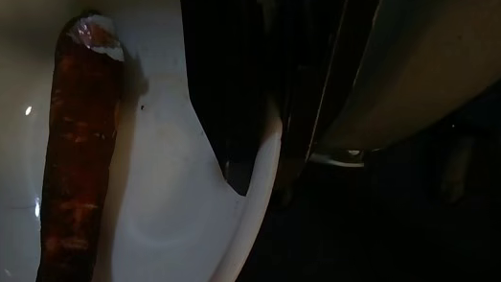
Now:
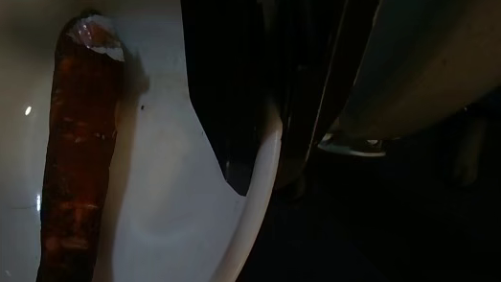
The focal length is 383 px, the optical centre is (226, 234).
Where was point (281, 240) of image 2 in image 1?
[265, 248]
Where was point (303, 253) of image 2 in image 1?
[286, 262]
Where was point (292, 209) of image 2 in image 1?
[278, 217]
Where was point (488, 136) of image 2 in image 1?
[475, 154]
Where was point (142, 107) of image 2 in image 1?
moved
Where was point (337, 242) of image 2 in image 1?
[321, 252]
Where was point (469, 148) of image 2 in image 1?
[457, 164]
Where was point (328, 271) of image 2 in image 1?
out of view
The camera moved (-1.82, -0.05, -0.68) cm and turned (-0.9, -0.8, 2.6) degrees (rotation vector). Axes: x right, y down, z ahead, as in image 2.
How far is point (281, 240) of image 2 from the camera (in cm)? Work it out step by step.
In image 1: (265, 248)
Lens distortion: small
Without the rotation = (265, 248) rotated by (0.9, 0.8, -2.6) degrees = (271, 240)
Disparity in x = 271 - 281 = -10 px
Pixels from centre = 271 - 226 = 45 px
Depth = (focal length * move right - pixels from centre * move ahead) / disparity = (383 * (-1.82) - 45 * (-0.68)) / (-10) = (-697.06 - (-30.6)) / (-10) = -666.46 / (-10) = 66.6 cm
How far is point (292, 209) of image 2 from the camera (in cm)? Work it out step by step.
In image 1: (278, 217)
Lens distortion: small
Without the rotation = (278, 217) rotated by (0.9, 0.8, -2.6) degrees = (283, 208)
Disparity in x = 283 - 292 = -9 px, too small to triangulate
Depth ≈ 66.6 cm
